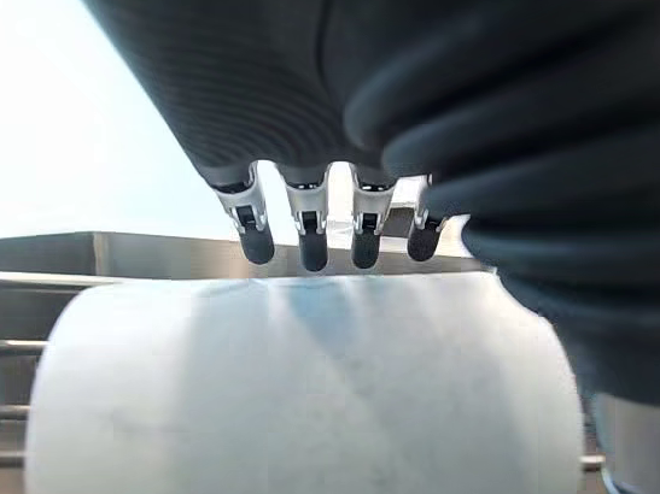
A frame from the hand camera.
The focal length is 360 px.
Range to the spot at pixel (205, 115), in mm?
Looks like 79 mm.
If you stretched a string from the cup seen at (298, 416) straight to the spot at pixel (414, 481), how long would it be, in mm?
Estimated: 33 mm.
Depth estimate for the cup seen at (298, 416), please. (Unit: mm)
Approximately 87 mm.
